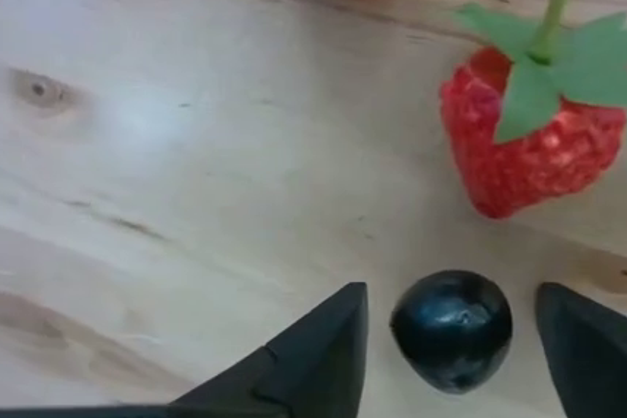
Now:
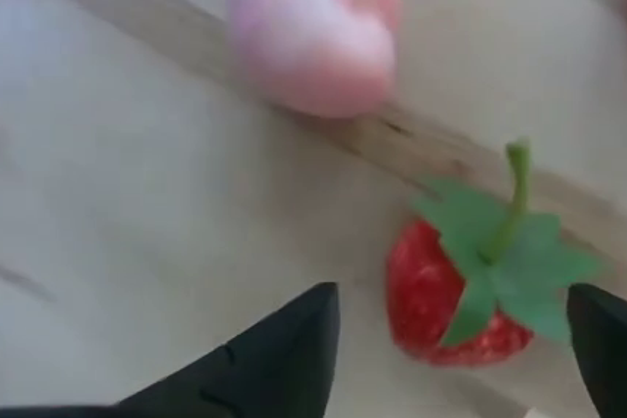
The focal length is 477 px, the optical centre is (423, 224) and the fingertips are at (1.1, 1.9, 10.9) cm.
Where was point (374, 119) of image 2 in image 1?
out of view
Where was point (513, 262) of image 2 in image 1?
[574, 58]
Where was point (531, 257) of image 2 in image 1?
[595, 49]
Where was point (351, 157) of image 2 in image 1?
[387, 25]
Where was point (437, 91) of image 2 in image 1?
out of view
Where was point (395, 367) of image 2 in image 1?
[485, 242]
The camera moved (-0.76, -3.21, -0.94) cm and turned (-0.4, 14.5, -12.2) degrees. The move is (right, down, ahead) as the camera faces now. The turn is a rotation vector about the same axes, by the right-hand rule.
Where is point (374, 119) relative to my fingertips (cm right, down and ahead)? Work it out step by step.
Match in image 1: out of view, so can't triangulate
Estimated depth ≈ 10.6 cm
Right of the camera = (x - centre x) × depth / focal length = (374 - 423) × 10.6 / 477 = -1.1 cm
Down from the camera = (y - centre y) × depth / focal length = (119 - 224) × 10.6 / 477 = -2.3 cm
Offset = (right, down, depth) - fingertips = (-1.1, -2.3, 10.6) - (1.1, 1.9, 10.9) = (-2.2, -4.2, -0.3) cm
Between the fingers? no
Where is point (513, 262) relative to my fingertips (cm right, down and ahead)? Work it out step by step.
Match in image 1: (574, 58)
Lens distortion: small
Corrected for the turn = (574, 58) rotated by (0.4, -14.5, 12.2) degrees = (479, 85)
Parallax in y = 85 - 262 = -177 px
Pixels from centre = 85 - 224 = -139 px
Depth = (focal length × move down - pixels from centre × move ahead) / parallax = (477 × (-3.21) - (-139) × (-0.94)) / (-177) = (-1531.17 - 130.66) / (-177) = -1661.83 / (-177) = 9.4 cm
Right of the camera = (x - centre x) × depth / focal length = (513 - 423) × 9.4 / 477 = 1.8 cm
Down from the camera = (y - centre y) × depth / focal length = (262 - 224) × 9.4 / 477 = 0.7 cm
Offset = (right, down, depth) - fingertips = (1.8, 0.7, 9.4) - (1.1, 1.9, 10.9) = (0.7, -1.2, -1.5) cm
Between the fingers? maybe
